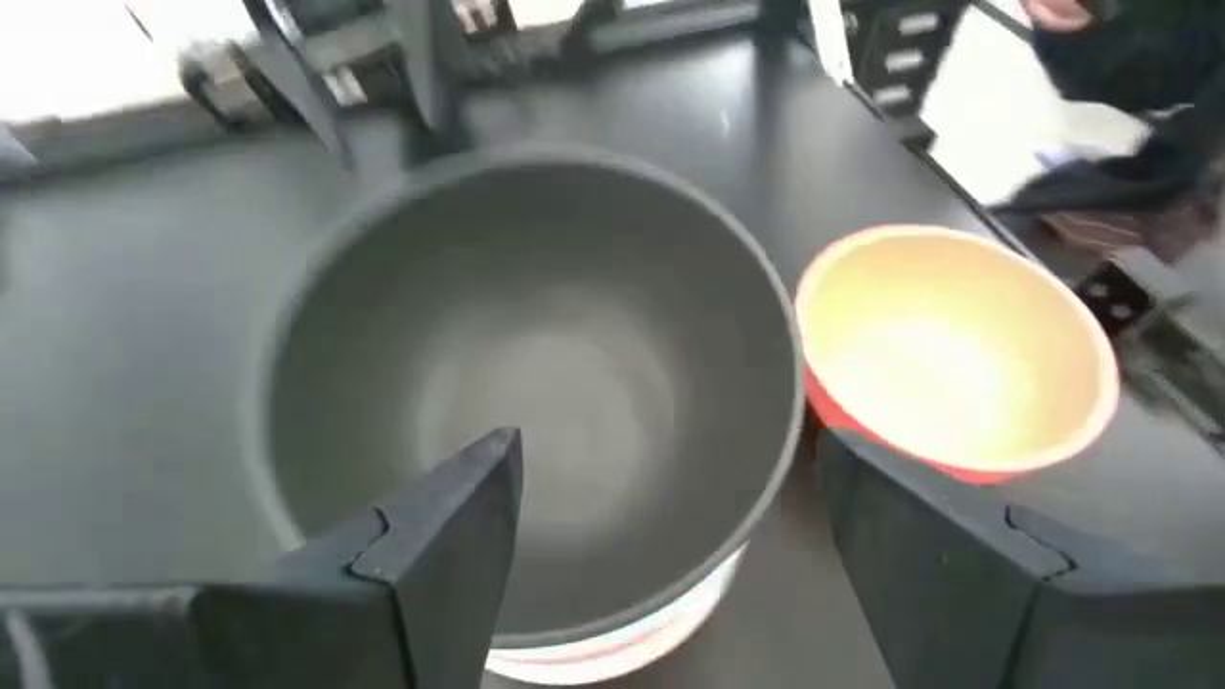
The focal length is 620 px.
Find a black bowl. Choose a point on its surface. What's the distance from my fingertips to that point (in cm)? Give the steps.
Where the fingertips would meet: at (675, 458), depth ~ 11.0 cm
Black bowl: at (536, 414), depth ~ 21.4 cm
Ahead = object depth - fingertip depth = 21.4 - 11.0 = 10.4 cm
Right of the fingertips ~ -3.8 cm
Down from the fingertips ~ 0.3 cm
Distance = sqrt(ahead**2 + right**2 + down**2) = sqrt(10.4**2 + (-3.8)**2 + 0.3**2) = 11.1 cm
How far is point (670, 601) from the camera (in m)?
0.15
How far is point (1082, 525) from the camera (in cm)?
32.1
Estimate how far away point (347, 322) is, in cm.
18.8
